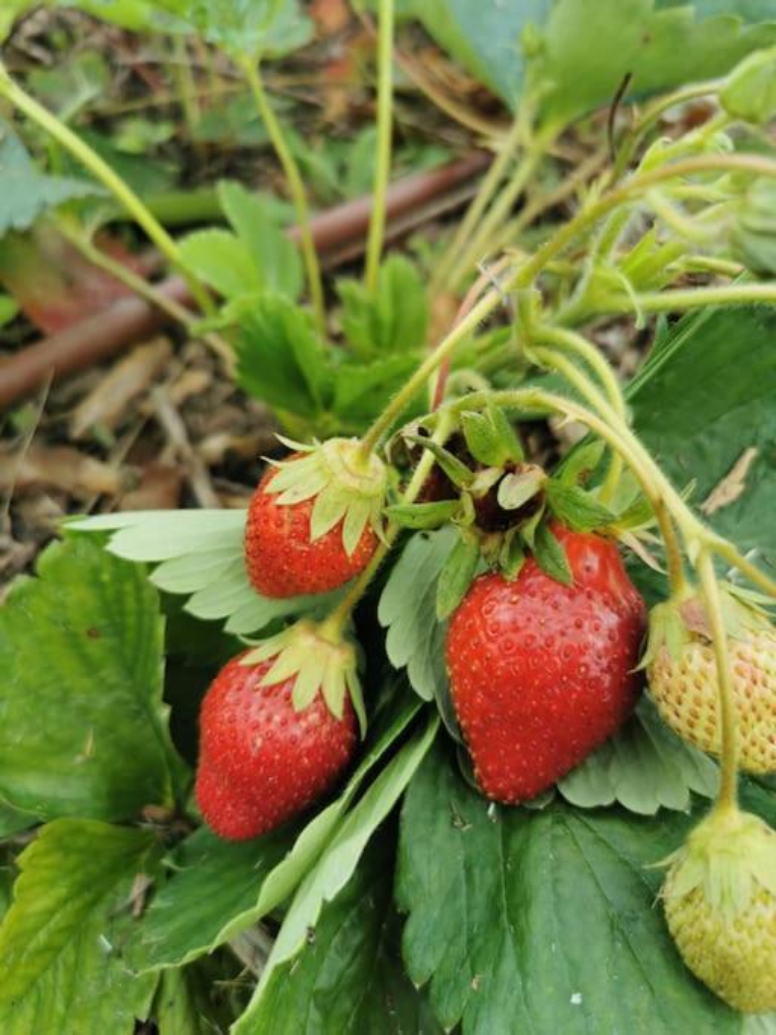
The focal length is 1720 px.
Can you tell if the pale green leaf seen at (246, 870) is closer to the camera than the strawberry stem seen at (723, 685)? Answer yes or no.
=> no
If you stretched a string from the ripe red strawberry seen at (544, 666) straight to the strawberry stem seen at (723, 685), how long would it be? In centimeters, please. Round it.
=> 3 centimetres
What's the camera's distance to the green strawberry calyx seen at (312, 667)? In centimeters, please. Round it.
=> 27 centimetres
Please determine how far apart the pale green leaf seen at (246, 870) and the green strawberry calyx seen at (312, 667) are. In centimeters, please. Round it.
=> 4 centimetres
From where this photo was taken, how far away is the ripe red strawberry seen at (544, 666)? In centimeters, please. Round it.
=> 25 centimetres
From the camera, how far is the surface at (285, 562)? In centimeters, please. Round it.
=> 26 centimetres
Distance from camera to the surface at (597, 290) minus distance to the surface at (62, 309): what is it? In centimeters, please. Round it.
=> -9 centimetres
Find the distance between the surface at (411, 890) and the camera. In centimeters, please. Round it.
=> 26 centimetres
